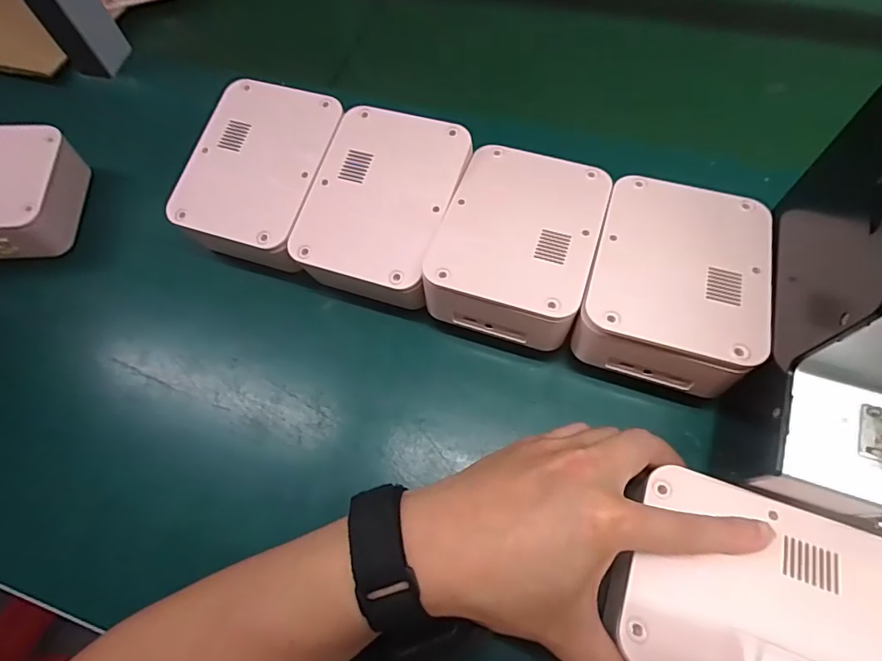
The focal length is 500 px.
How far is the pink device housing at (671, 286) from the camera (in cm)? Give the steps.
Opposite edges: (713, 190), (658, 384)
Actual size ~ 12.5 cm
Size in pixels = sqrt((713 - 658)**2 + (384 - 190)**2) = 202 px
Depth = focal length * actual size / size in pixels = 500 * 12.5 / 202 = 30.9 cm
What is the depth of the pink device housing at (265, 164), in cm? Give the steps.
Opposite edges: (274, 84), (227, 254)
Actual size ~ 13.3 cm
Size in pixels = sqrt((274 - 227)**2 + (254 - 84)**2) = 176 px
Depth = focal length * actual size / size in pixels = 500 * 13.3 / 176 = 37.8 cm
